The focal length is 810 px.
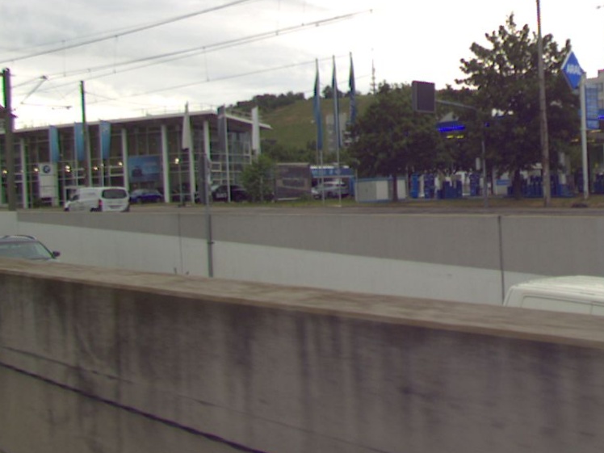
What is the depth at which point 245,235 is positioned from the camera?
19.2 metres

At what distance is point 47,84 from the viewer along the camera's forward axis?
43224 mm

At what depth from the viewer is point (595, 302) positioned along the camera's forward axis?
804cm

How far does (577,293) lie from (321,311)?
921 centimetres

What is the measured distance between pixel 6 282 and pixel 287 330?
7.68 meters

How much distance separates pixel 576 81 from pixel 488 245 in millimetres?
30308

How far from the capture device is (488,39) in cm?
4473

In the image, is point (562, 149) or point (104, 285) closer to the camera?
point (104, 285)

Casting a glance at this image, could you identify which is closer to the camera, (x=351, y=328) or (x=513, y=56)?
(x=351, y=328)

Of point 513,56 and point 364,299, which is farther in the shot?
point 513,56

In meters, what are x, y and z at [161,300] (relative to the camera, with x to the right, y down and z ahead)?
(-3.40, 1.80, 21.35)

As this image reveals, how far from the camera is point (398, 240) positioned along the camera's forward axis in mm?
15387

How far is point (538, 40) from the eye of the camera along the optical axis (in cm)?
4539

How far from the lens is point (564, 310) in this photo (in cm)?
830

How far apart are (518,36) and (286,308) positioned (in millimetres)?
31300

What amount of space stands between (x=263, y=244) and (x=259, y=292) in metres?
1.10

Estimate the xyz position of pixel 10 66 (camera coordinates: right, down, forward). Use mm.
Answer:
(-12084, -6653, 36723)

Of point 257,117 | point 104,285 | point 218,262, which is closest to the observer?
point 218,262

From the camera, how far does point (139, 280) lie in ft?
76.2

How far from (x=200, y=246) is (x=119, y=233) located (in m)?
4.18

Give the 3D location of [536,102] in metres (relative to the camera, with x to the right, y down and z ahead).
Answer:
(12.51, -6.42, 41.45)

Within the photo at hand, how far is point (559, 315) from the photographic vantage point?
8319mm

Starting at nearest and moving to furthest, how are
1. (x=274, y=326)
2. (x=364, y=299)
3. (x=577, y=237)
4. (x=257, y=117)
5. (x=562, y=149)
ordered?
(x=577, y=237)
(x=364, y=299)
(x=274, y=326)
(x=562, y=149)
(x=257, y=117)
